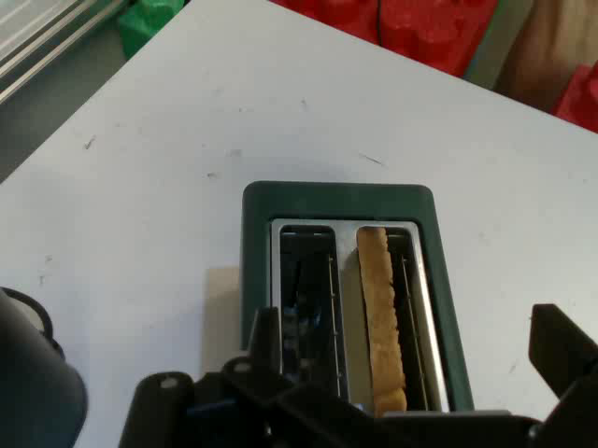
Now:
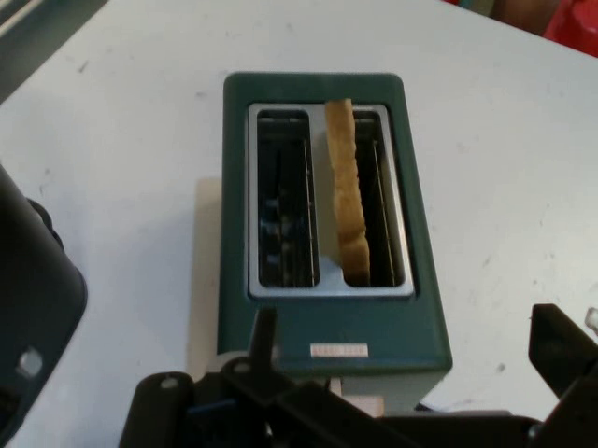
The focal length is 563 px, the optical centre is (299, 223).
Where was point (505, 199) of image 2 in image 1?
[529, 295]
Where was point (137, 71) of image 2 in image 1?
[146, 148]
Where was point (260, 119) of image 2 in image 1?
[283, 234]
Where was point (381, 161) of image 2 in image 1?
[412, 283]
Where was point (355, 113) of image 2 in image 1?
[383, 229]
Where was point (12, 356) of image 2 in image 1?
out of view
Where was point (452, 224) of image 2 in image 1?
[475, 323]
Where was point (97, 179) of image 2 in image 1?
[101, 268]
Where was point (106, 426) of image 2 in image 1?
out of view
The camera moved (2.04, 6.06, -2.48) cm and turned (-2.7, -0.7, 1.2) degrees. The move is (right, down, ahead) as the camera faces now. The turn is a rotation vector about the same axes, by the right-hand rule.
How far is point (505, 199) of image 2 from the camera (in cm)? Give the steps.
In image 1: (529, 295)
Lens distortion: small
Corrected for the turn = (529, 295) rotated by (2.7, 0.7, -1.2) degrees = (537, 264)
Shift in y = 264 − 199 = 65 px
Pixels from centre = 264 − 223 = 41 px
Depth = (focal length × move down − pixels from centre × move ahead) / shift = (563 × 6.06 − 41 × (-2.48)) / 65 = (3411.78 − (-101.68)) / 65 = 3513.46 / 65 = 54.1 cm
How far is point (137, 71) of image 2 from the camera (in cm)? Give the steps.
In image 1: (146, 148)
Lens distortion: small
Corrected for the turn = (146, 148) rotated by (2.7, 0.7, -1.2) degrees = (150, 124)
Shift in y = 124 − 71 = 53 px
Pixels from centre = 124 − 223 = -99 px
Depth = (focal length × move down − pixels from centre × move ahead) / shift = (563 × 6.06 − (-99) × (-2.48)) / 53 = (3411.78 − 245.52) / 53 = 3166.26 / 53 = 59.7 cm
